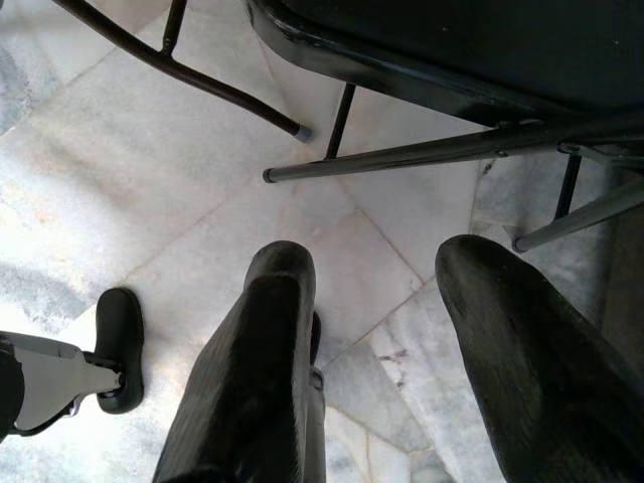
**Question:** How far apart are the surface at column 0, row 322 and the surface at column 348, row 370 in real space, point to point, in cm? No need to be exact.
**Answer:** ~57 centimetres

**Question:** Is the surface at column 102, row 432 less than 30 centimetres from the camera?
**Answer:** Nope

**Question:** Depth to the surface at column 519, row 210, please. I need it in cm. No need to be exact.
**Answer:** ~68 centimetres

